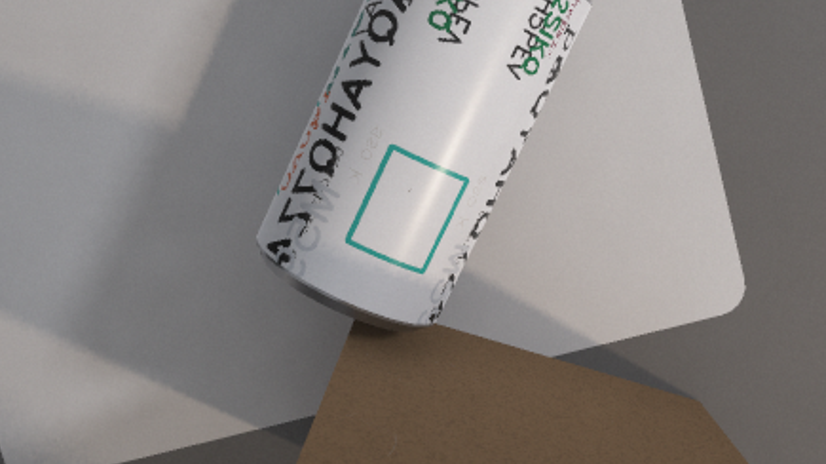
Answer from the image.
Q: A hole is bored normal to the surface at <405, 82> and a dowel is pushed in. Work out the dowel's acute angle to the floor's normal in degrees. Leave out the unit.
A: 15
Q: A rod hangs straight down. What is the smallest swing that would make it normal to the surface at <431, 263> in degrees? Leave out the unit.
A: 42
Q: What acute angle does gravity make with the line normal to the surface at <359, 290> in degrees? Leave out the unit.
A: 9
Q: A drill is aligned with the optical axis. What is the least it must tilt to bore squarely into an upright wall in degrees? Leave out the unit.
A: 81
